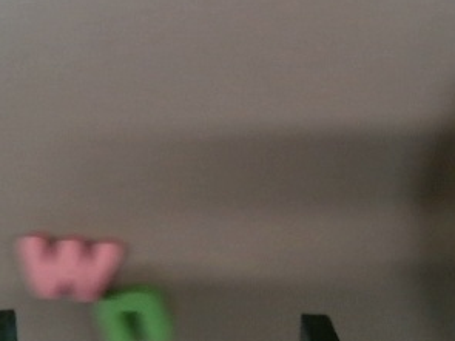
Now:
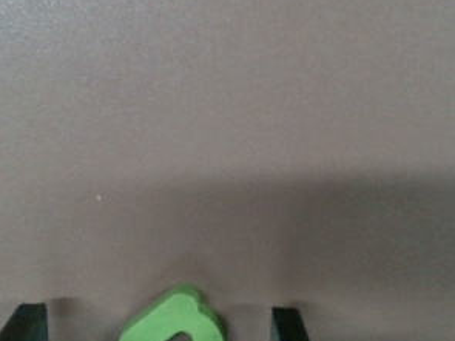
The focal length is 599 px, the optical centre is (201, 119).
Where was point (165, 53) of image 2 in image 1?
[50, 148]
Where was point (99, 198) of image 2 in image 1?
[2, 247]
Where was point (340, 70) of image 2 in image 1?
[173, 164]
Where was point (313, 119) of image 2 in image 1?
[154, 197]
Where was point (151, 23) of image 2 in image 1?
[40, 127]
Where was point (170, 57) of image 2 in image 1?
[53, 152]
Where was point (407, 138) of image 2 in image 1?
[220, 212]
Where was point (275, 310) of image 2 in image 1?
on the gripper
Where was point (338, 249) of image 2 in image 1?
[170, 285]
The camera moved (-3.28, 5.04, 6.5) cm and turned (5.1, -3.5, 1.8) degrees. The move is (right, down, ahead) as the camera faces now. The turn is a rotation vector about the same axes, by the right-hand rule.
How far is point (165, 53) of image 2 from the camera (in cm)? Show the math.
Match in image 1: (50, 148)
Lens distortion: small
Corrected for the turn = (50, 148) rotated by (-5.1, 3.5, -1.8) degrees = (89, 205)
Parallax in y = 205 - 53 = 152 px
Pixels from centre = 205 - 119 = 86 px
Depth = (focal length × move down - pixels from centre × move ahead) / parallax = (599 × 5.04 - 86 × 6.5) / 152 = (3018.96 - 559) / 152 = 2459.96 / 152 = 16.2 cm
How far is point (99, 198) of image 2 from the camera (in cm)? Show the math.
Match in image 1: (2, 247)
Lens distortion: small
Corrected for the turn = (2, 247) rotated by (-5.1, 3.5, -1.8) degrees = (43, 307)
Parallax in y = 307 - 198 = 109 px
Pixels from centre = 307 - 119 = 188 px
Depth = (focal length × move down - pixels from centre × move ahead) / parallax = (599 × 5.04 - 188 × 6.5) / 109 = (3018.96 - 1222) / 109 = 1796.96 / 109 = 16.5 cm
